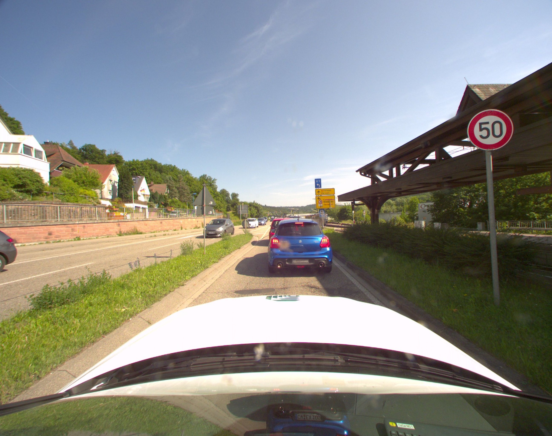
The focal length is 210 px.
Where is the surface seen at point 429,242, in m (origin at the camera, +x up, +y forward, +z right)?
(-0.68, 5.57, 4.03)

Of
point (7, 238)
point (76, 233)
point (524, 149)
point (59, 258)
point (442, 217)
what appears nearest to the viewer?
point (524, 149)

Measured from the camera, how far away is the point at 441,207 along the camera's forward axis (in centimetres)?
3036

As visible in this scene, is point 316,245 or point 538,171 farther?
point 538,171

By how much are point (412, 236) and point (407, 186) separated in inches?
125

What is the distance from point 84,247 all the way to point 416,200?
2852 inches

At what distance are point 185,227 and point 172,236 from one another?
8477 millimetres

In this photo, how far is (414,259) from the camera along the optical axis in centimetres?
601

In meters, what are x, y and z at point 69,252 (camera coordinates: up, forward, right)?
(-1.67, 9.89, -10.10)

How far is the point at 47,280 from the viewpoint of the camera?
540cm

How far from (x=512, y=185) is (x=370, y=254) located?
2491 cm

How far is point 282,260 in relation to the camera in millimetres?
5310

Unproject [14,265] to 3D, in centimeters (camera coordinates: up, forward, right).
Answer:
(-146, 624, -802)

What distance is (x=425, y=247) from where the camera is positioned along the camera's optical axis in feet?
17.6

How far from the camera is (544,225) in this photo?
52.1 ft

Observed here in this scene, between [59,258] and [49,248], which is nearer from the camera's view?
[59,258]

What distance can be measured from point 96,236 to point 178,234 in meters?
5.81

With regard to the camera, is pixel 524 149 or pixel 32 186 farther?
pixel 32 186

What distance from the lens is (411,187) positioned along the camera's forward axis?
8914 millimetres

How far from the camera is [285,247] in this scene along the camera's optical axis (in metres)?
5.38

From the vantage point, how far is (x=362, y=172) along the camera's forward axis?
13.0m

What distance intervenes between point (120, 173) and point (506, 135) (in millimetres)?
65931

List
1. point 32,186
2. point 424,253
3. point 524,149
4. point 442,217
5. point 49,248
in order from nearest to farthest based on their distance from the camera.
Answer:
point 524,149 → point 424,253 → point 49,248 → point 32,186 → point 442,217
